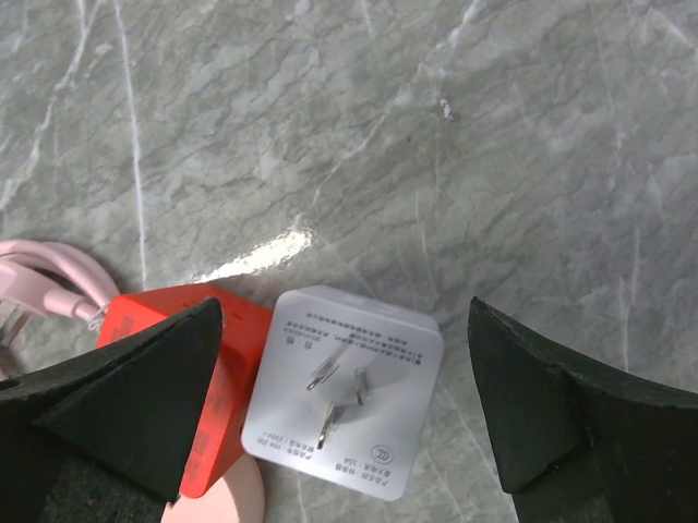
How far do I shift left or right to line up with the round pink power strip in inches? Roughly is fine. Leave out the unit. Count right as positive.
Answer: -2
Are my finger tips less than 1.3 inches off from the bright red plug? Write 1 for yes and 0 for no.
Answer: 0
